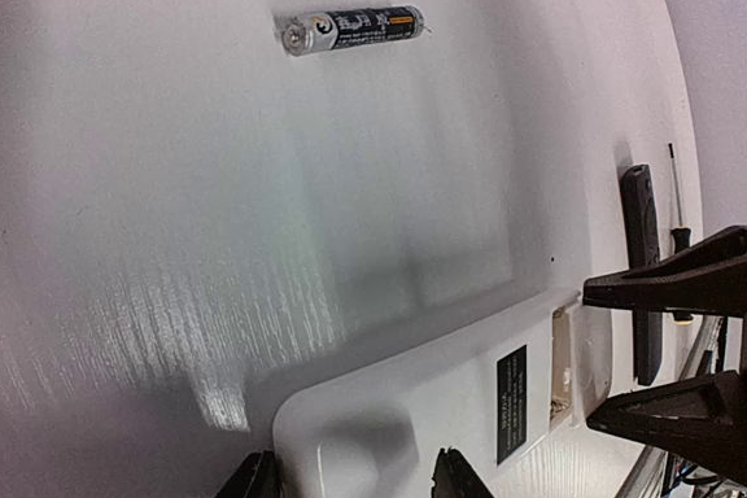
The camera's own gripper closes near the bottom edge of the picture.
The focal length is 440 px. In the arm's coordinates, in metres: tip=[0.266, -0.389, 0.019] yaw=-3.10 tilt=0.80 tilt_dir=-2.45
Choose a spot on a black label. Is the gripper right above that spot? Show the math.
Black label: at (511, 367)
Going straight down, the gripper lands at: (352, 474)
Gap right in the picture ≈ 0.055 m
Gap up in the picture ≈ 0.018 m
Picture right, in the arm's axes = (cos(yaw), sin(yaw)) = (cos(-3.10), sin(-3.10)) = (-0.999, -0.042)
Picture up, in the arm's axes = (-sin(yaw), cos(yaw)) = (0.042, -0.999)
Move = gap right * picture right + gap up * picture up = 0.055 * (-0.999, -0.042) + 0.018 * (0.042, -0.999) = (-0.054, -0.020) m
Target = tip + move = (0.266, -0.389) + (-0.054, -0.020) = (0.212, -0.409) m
Length of the move = sqrt((-0.054)^2 + (-0.020)^2) = 0.058 m
Lined up (within 0.02 m)? 0.058 >= 0.02, so no
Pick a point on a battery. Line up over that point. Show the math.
Battery: at (315, 33)
Going straight down, the gripper lands at: (352, 474)
Gap right in the picture ≈ -0.008 m
Gap up in the picture ≈ 0.101 m
Picture right, in the arm's axes = (cos(yaw), sin(yaw)) = (cos(-3.10), sin(-3.10)) = (-0.999, -0.042)
Picture up, in the arm's axes = (-sin(yaw), cos(yaw)) = (0.042, -0.999)
Move = gap right * picture right + gap up * picture up = -0.008 * (-0.999, -0.042) + 0.101 * (0.042, -0.999) = (0.012, -0.101) m
Target = tip + move = (0.266, -0.389) + (0.012, -0.101) = (0.278, -0.490) m
Length of the move = sqrt(0.012^2 + (-0.101)^2) = 0.102 m
Lined up already (within 0.02 m)? 0.102 >= 0.02, so no
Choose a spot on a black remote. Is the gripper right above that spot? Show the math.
Black remote: at (634, 183)
Going straight down, the gripper lands at: (352, 474)
Gap right in the picture ≈ 0.211 m
Gap up in the picture ≈ 0.092 m
Picture right, in the arm's axes = (cos(yaw), sin(yaw)) = (cos(-3.10), sin(-3.10)) = (-0.999, -0.042)
Picture up, in the arm's axes = (-sin(yaw), cos(yaw)) = (0.042, -0.999)
Move = gap right * picture right + gap up * picture up = 0.211 * (-0.999, -0.042) + 0.092 * (0.042, -0.999) = (-0.207, -0.101) m
Target = tip + move = (0.266, -0.389) + (-0.207, -0.101) = (0.059, -0.490) m
Length of the move = sqrt((-0.207)^2 + (-0.101)^2) = 0.230 m
Lined up (within 0.02 m)? 0.230 >= 0.02, so no
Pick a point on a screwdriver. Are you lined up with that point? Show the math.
Screwdriver: at (681, 234)
Going straight down, the gripper lands at: (352, 474)
Gap right in the picture ≈ 0.354 m
Gap up in the picture ≈ 0.067 m
Picture right, in the arm's axes = (cos(yaw), sin(yaw)) = (cos(-3.10), sin(-3.10)) = (-0.999, -0.042)
Picture up, in the arm's axes = (-sin(yaw), cos(yaw)) = (0.042, -0.999)
Move = gap right * picture right + gap up * picture up = 0.354 * (-0.999, -0.042) + 0.067 * (0.042, -0.999) = (-0.351, -0.082) m
Target = tip + move = (0.266, -0.389) + (-0.351, -0.082) = (-0.085, -0.471) m
Length of the move = sqrt((-0.351)^2 + (-0.082)^2) = 0.360 m
Lined up (within 0.02 m)? 0.360 >= 0.02, so no
